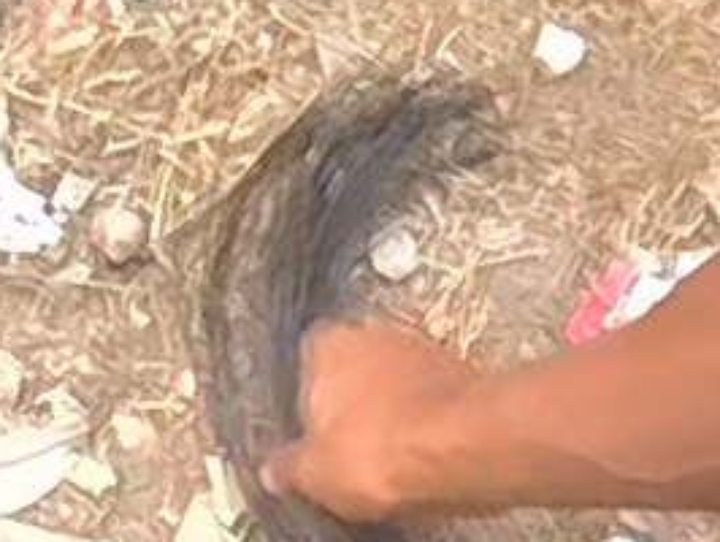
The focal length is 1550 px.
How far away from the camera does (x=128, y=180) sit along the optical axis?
81.8cm

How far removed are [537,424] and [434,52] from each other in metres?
0.401

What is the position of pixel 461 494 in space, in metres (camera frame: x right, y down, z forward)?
(0.036, 0.081, 0.571)

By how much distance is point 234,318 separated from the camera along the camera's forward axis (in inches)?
30.80

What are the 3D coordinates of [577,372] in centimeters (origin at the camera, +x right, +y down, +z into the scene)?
(6.7, 3.2, 49.7)

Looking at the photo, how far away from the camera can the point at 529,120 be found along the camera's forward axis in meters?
0.865

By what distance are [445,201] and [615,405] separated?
1.178 ft

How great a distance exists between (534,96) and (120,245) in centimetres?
24.7

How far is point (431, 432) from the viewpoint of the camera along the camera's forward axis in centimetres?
56.2

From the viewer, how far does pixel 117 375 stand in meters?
0.774

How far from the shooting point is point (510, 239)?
834mm

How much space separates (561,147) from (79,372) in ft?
0.952

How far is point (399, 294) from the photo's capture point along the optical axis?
2.679 ft

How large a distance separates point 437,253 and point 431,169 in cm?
4.8

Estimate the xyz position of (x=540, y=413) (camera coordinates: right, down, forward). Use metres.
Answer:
(0.057, 0.046, 0.512)

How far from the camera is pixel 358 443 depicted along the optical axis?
1.988ft

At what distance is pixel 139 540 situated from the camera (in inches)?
29.28
